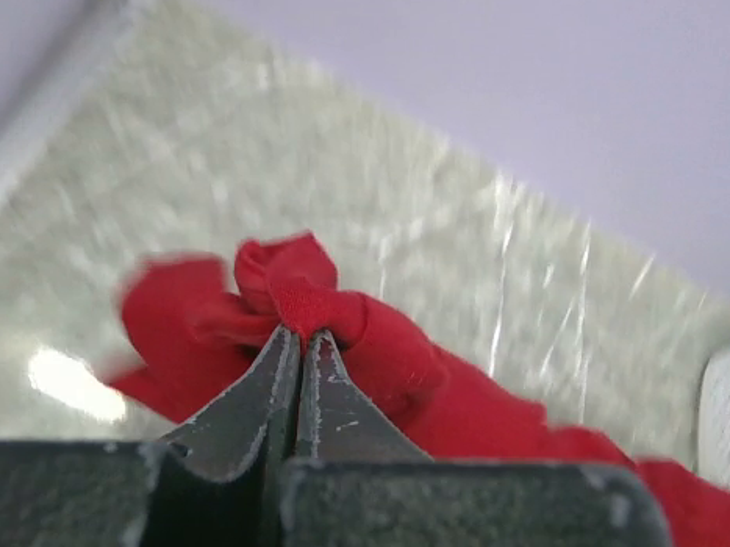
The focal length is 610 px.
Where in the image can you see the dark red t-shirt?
(374, 343)

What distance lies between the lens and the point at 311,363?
0.383 ft

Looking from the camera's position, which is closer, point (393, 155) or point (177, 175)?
point (177, 175)

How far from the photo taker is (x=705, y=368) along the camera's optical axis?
2.332 feet

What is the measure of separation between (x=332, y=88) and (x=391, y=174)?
0.373 feet

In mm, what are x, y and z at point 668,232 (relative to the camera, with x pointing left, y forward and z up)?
(-334, 690, 46)

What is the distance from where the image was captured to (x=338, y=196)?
61.4cm

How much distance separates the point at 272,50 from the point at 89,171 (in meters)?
0.234

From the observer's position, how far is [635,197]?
0.660 metres

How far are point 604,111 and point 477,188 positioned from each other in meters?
0.152

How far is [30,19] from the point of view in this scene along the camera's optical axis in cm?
50.4

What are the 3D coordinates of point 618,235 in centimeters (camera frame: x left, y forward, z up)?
(-29.2, 72.1, 4.4)

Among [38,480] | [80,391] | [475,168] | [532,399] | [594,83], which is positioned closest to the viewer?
[38,480]

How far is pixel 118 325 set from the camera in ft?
1.639

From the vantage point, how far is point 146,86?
577 mm

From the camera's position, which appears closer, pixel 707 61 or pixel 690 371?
pixel 707 61

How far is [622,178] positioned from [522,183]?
105mm

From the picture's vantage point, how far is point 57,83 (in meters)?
0.556
